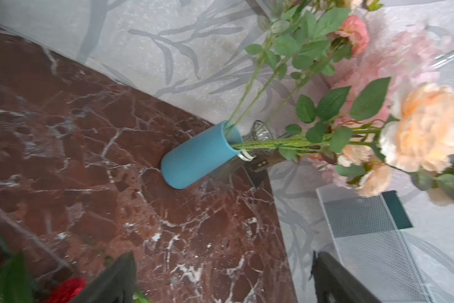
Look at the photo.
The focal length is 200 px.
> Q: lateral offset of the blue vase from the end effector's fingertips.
3.9 cm to the left.
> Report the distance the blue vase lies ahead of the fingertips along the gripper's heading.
Estimated 32.6 cm.
